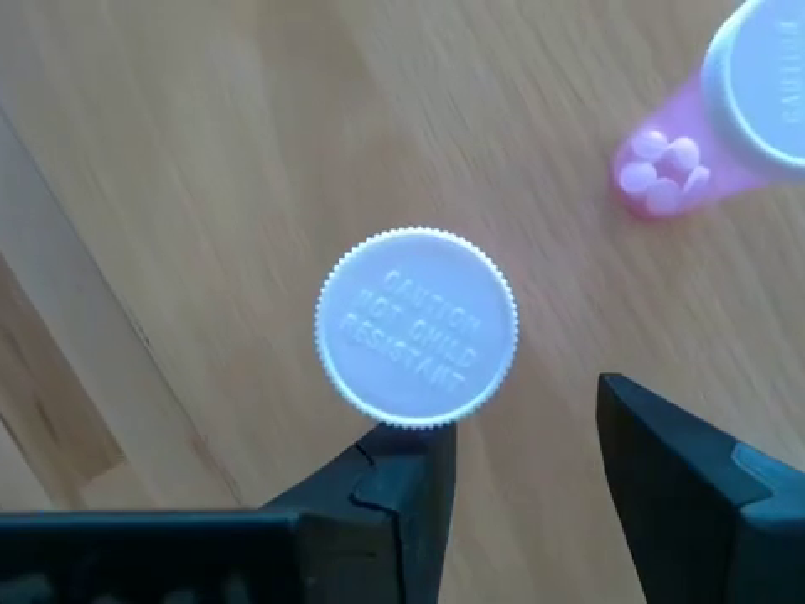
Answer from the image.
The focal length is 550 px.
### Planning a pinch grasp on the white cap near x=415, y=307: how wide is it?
about 0.026 meters

